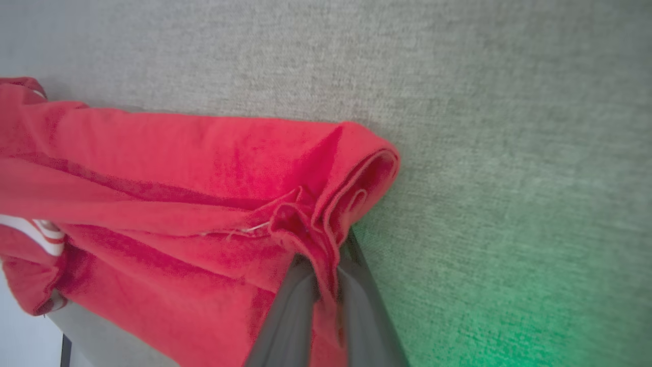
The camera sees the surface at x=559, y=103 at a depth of 0.07 metres.
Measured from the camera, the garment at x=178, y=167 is 0.11 metres away.
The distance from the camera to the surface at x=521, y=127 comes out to 0.07 metres.
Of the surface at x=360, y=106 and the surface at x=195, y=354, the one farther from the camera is the surface at x=195, y=354.
